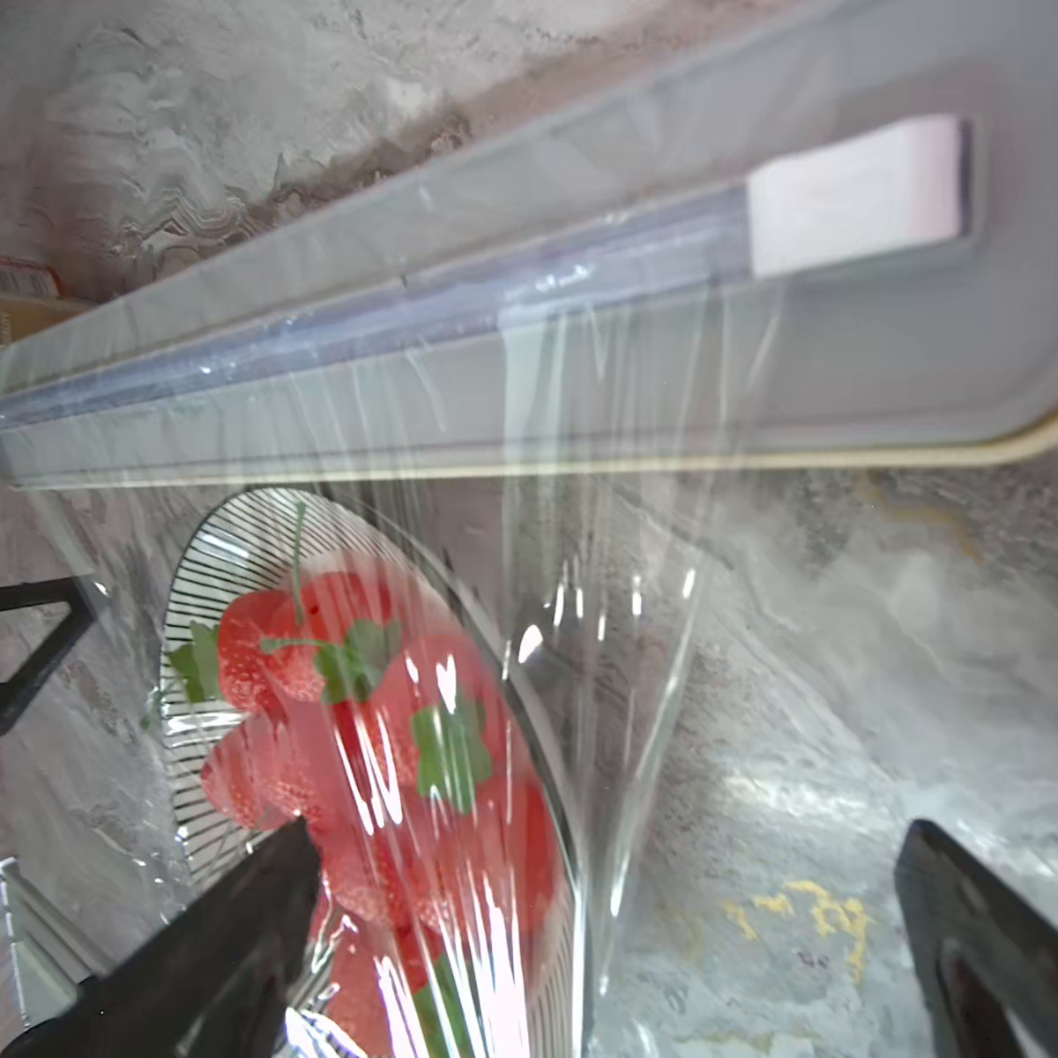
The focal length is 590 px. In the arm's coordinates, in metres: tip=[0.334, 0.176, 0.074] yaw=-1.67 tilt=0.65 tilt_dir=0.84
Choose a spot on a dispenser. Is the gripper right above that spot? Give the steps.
Dispenser: pixel (667, 320)
Where the gripper would land: (734, 713)
Gap right in the picture ≈ 0.010 m, after correcting for the viewing angle (in raw pixels, the point is left of the landing spot)
Gap up in the picture ≈ 0.076 m
Picture right, in the arm's axes = (cos(yaw), sin(yaw)) = (cos(-1.67), sin(-1.67)) = (-0.099, -0.995)
Picture up, in the arm's axes = (-sin(yaw), cos(yaw)) = (0.995, -0.099)
Move = gap right × picture right + gap up × picture up = 0.010 × (-0.099, -0.995) + 0.076 × (0.995, -0.099) = (0.075, -0.017) m
Goal = tip + move = (0.334, 0.176) + (0.075, -0.017) = (0.409, 0.159) m
Length of the move = √(0.075² + (-0.017)²) = 0.077 m
Lined up (within 0.02 m)? 0.077 ≥ 0.02, so no
